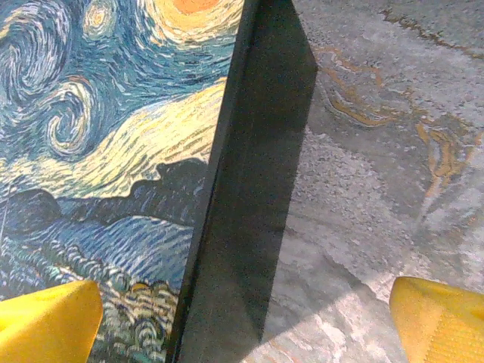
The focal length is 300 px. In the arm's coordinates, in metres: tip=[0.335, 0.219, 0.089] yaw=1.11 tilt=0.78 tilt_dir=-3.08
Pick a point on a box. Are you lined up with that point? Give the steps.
Box: at (113, 150)
Spot straight below the gripper: (303, 273)
Offset right in the picture ≈ -0.042 m
Offset up in the picture ≈ 0.048 m
Picture right, in the arm's axes = (cos(yaw), sin(yaw)) = (cos(1.11), sin(1.11)) = (0.445, 0.896)
Picture up, in the arm's axes = (-sin(yaw), cos(yaw)) = (-0.896, 0.445)
Move = offset right · picture right + offset up · picture up = -0.042 · (0.445, 0.896) + 0.048 · (-0.896, 0.445) = (-0.062, -0.016) m
New position = tip + move = (0.335, 0.219) + (-0.062, -0.016) = (0.273, 0.203) m
Distance to move = √((-0.062)² + (-0.016)²) = 0.064 m
Lined up (within 0.02 m)? 0.064 ≥ 0.02, so no
